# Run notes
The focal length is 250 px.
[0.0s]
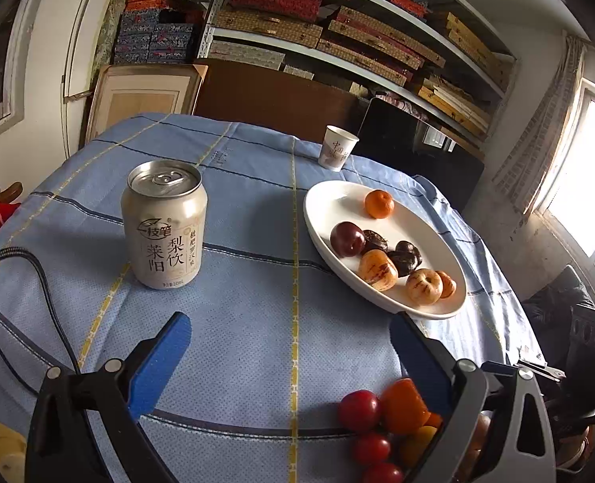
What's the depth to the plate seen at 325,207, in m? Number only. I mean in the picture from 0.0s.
0.334
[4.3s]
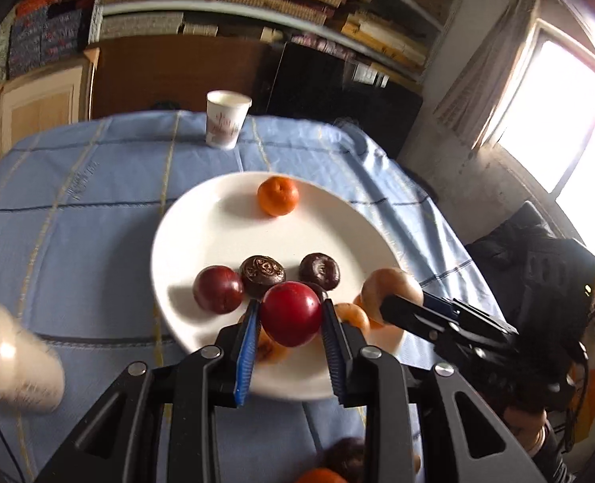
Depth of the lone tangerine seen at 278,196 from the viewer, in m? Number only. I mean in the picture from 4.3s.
0.265
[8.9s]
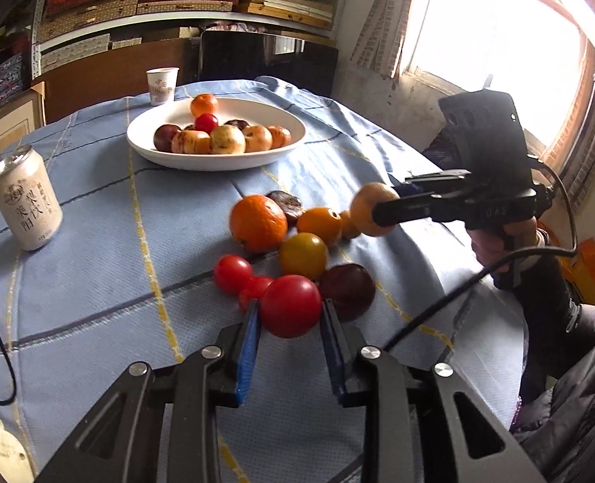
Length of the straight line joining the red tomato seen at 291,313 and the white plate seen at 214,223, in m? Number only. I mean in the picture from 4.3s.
0.173
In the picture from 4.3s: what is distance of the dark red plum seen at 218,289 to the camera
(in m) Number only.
0.169
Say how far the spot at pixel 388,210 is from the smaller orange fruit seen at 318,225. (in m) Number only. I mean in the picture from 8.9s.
0.056
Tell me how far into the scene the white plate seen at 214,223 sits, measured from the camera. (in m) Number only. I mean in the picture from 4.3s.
0.248
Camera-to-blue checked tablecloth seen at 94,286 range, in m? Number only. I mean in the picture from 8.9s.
0.138
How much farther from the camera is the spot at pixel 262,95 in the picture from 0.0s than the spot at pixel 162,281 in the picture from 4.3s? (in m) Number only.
0.920
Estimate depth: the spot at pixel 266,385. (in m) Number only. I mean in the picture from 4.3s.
0.141
